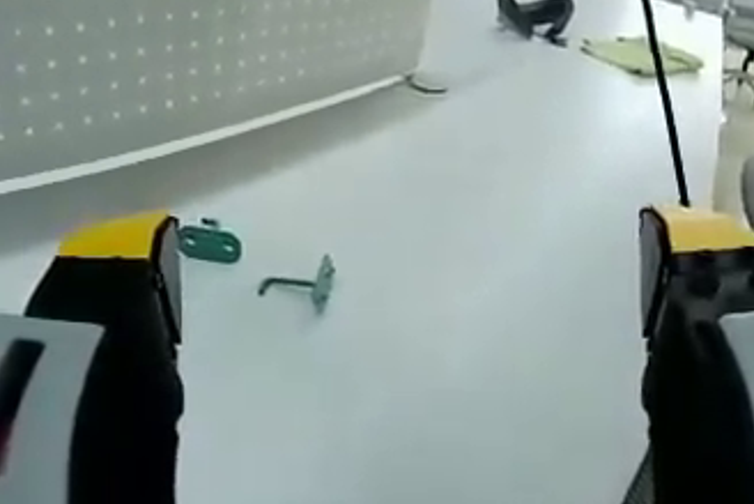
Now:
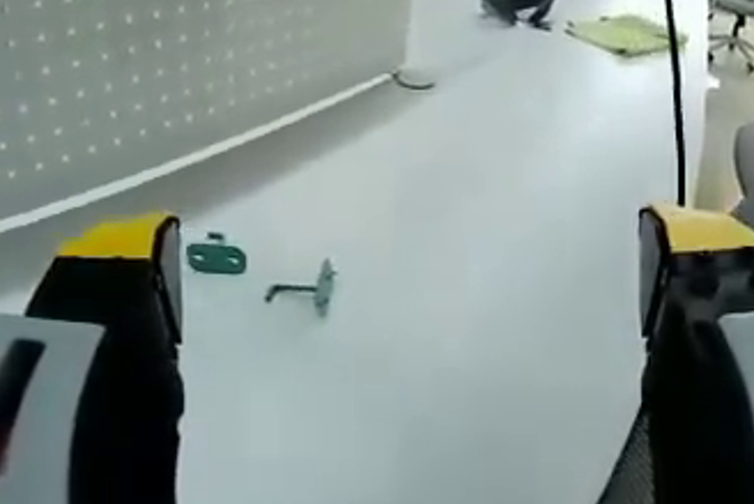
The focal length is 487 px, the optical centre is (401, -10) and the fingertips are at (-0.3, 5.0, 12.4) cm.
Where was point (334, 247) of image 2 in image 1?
[334, 244]
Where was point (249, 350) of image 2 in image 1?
[244, 344]
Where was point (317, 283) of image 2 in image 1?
[315, 279]
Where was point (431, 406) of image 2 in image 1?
[431, 417]
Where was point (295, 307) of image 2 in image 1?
[291, 301]
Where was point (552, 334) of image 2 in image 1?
[559, 349]
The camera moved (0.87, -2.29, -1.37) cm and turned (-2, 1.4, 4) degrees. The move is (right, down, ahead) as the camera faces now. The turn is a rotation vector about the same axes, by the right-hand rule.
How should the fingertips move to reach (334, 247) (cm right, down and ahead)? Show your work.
In image 1: (334, 244)
Lens distortion: too large to triangulate
Depth ≈ 33.7 cm
Right of the camera ≈ -5.2 cm
Down from the camera ≈ 19.9 cm
From the fingertips = (right, down, depth) − fingertips = (-5.2, 19.9, 33.7) − (-0.3, 5.0, 12.4) = (-4.9, 14.9, 21.3) cm
Would the fingertips close on that exact spot? no
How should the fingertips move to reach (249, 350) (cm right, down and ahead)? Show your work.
In image 1: (244, 344)
Lens distortion: too large to triangulate
Depth ≈ 22.7 cm
Right of the camera ≈ -9.3 cm
Down from the camera ≈ 22.0 cm
From the fingertips = (right, down, depth) − fingertips = (-9.3, 22.0, 22.7) − (-0.3, 5.0, 12.4) = (-9.0, 17.0, 10.3) cm
Would the fingertips close on that exact spot? no
